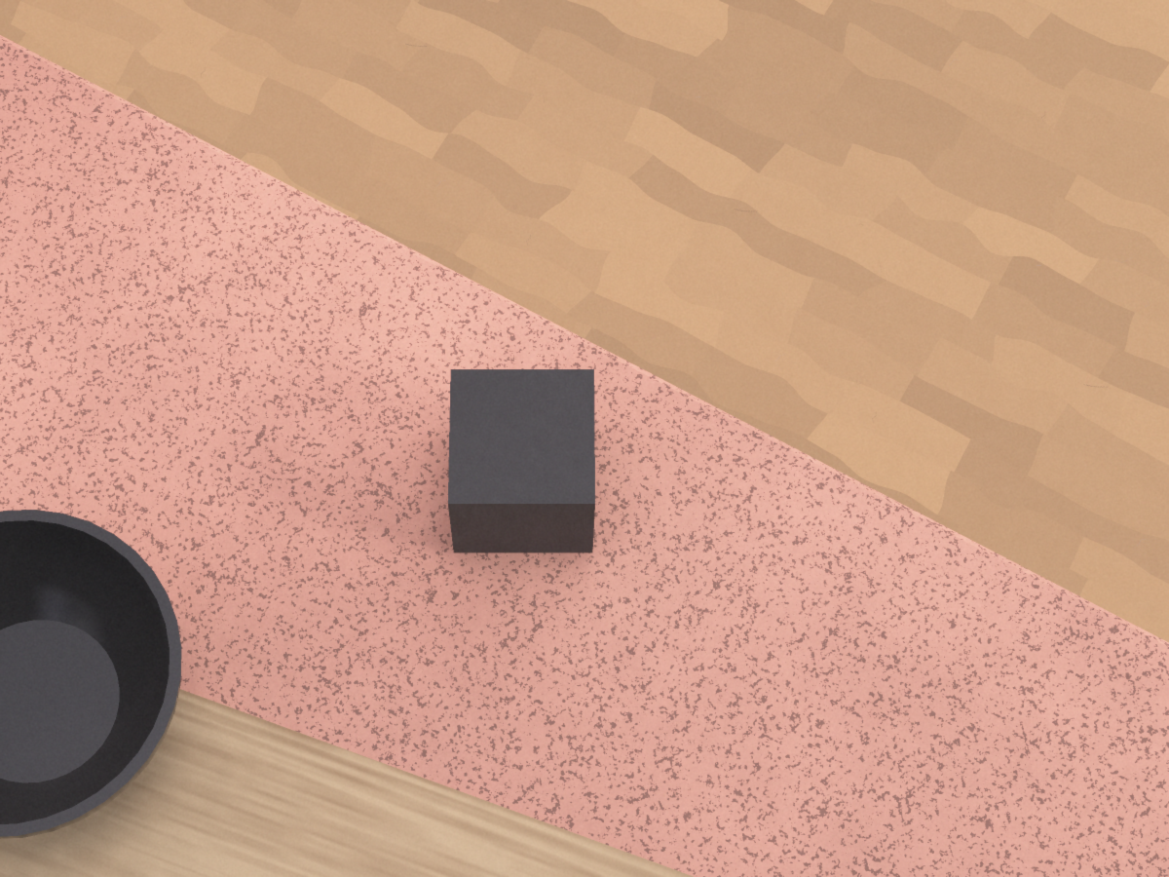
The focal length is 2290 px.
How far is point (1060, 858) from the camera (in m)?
0.587
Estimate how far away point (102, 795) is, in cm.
55.7
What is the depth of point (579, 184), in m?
1.638
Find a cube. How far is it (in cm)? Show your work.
Location: (521, 461)
Opposite edges: (521, 369), (521, 552)
Size in pixels = 552 - 369 = 183 px
True size ≈ 5.1 cm
Distance = focal length · true size / size in pixels = 2290 · 5.1 / 183 = 63.8 cm
